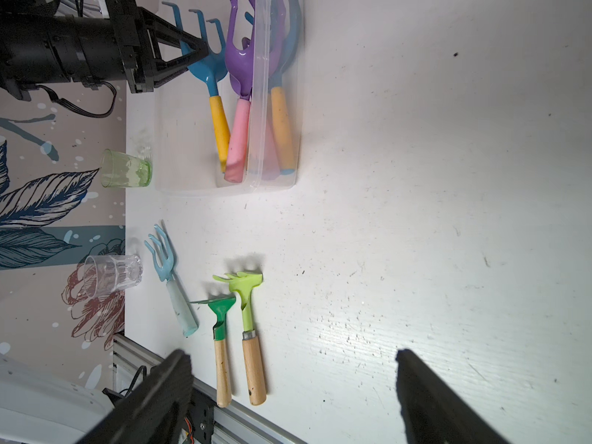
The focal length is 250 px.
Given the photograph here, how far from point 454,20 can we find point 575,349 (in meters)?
0.27

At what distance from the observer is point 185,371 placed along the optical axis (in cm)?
9.5

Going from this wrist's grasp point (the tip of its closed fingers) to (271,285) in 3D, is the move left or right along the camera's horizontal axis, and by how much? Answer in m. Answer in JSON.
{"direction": "left", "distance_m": 0.033}

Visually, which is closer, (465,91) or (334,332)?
(465,91)

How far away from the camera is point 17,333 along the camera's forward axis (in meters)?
0.50

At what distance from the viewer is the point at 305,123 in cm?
32.2

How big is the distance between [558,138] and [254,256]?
0.33m

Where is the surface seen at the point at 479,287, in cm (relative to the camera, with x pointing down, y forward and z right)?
(5.3, 22.3, 16.0)

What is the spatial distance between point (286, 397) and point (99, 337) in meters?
0.56

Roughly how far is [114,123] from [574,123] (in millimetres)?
839

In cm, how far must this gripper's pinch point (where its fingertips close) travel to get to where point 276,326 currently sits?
26.4

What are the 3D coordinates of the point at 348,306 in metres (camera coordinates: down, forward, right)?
(0.090, 0.288, 0.059)

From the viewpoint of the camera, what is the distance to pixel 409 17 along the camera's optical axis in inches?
10.06

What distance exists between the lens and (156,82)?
0.917ft

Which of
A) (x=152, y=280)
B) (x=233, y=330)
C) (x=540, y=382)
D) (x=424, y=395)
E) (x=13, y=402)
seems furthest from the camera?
(x=152, y=280)

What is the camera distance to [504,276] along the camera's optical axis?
0.21 metres

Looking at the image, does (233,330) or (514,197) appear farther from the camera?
(233,330)

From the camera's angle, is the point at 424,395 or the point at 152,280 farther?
the point at 152,280

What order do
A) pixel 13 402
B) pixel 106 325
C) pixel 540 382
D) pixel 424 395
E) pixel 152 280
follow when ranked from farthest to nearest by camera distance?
pixel 106 325 → pixel 152 280 → pixel 13 402 → pixel 540 382 → pixel 424 395

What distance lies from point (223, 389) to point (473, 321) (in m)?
0.34

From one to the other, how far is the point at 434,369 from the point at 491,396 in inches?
1.69

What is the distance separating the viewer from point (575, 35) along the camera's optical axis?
19.3 centimetres

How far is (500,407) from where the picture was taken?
8.47 inches

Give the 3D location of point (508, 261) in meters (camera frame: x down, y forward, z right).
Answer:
(0.030, 0.213, 0.176)

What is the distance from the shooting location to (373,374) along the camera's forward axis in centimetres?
27.2

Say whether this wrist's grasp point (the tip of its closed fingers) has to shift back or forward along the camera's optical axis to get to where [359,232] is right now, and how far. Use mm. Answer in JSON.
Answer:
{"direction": "forward", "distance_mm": 186}

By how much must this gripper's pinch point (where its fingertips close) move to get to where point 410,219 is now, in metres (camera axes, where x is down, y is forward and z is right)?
(-0.053, 0.158, 0.116)
